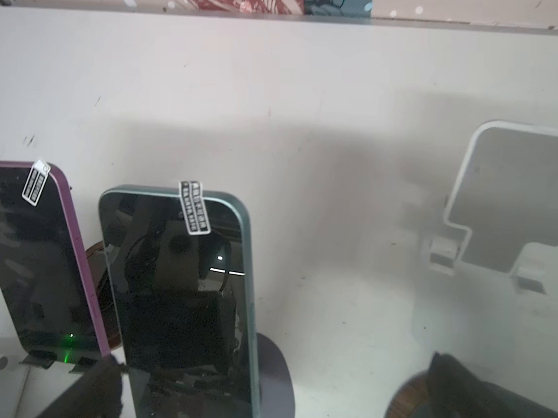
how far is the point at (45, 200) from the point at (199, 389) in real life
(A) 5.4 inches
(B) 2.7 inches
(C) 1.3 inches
A
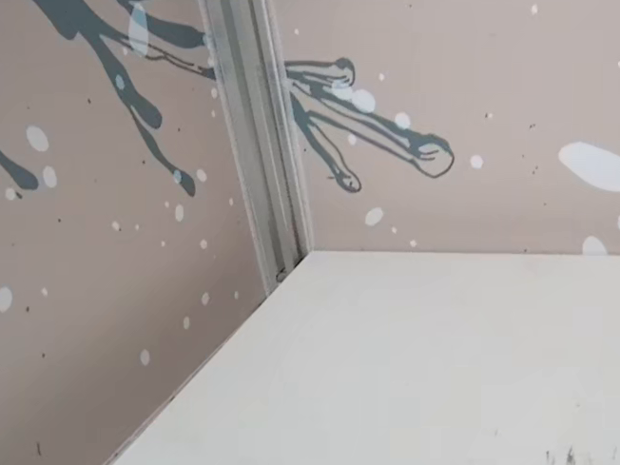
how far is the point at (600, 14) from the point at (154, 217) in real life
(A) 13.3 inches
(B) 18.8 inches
A
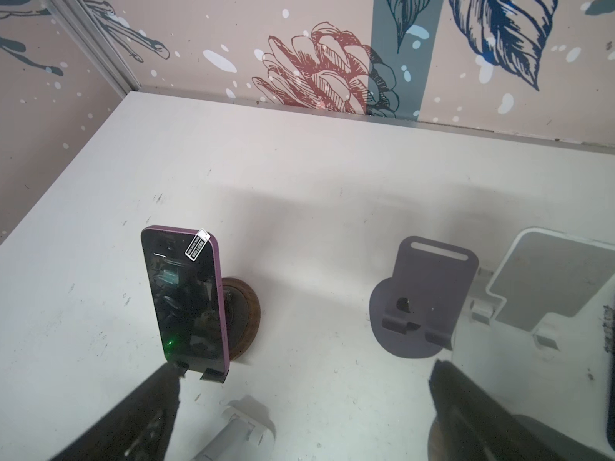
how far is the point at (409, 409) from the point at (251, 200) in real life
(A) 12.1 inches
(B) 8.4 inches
A
